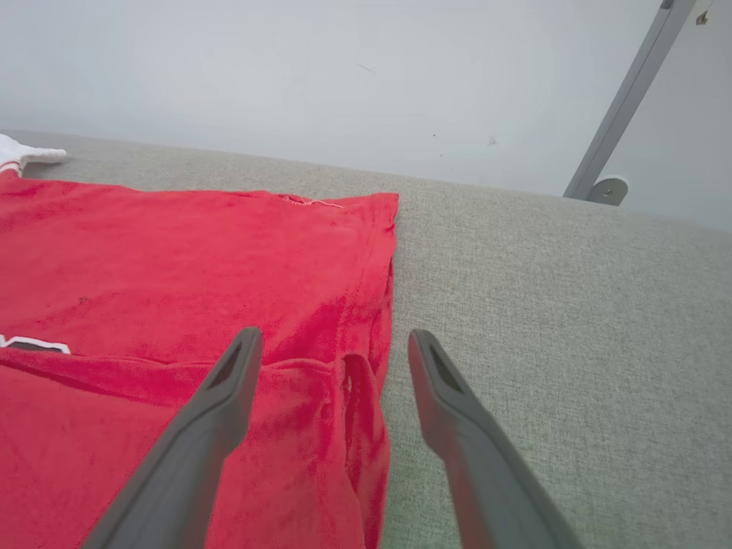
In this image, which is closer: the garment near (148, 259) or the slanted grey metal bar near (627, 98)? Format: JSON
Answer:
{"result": "garment"}
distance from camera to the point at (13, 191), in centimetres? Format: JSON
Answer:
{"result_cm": 24.2}
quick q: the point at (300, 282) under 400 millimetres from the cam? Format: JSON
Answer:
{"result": true}
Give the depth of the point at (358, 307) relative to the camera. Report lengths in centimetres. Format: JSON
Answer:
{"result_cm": 19.2}
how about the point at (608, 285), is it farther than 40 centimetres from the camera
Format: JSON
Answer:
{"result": false}
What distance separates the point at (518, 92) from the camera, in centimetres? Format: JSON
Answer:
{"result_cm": 41.7}
